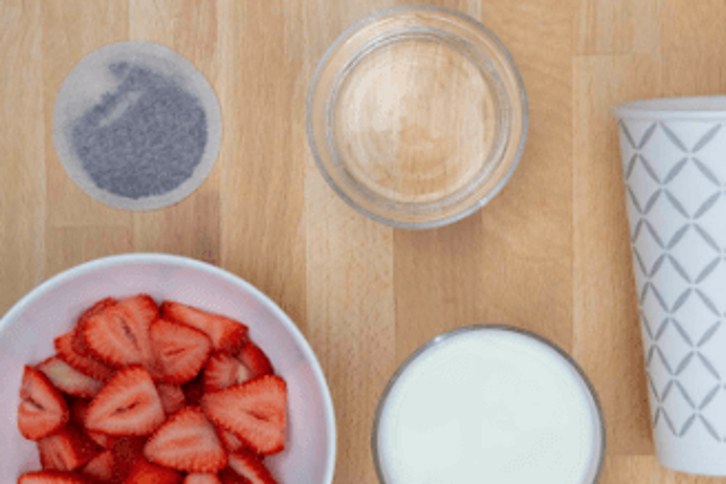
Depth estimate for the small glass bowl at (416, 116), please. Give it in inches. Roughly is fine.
19 inches.
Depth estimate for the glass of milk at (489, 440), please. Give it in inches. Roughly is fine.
18 inches.
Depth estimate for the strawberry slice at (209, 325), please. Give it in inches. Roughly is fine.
18 inches.
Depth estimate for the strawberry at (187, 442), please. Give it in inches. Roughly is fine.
17 inches.
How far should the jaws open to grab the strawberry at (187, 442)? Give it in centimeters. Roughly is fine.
2 centimeters.
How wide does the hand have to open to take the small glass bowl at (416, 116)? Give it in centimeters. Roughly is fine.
8 centimeters.
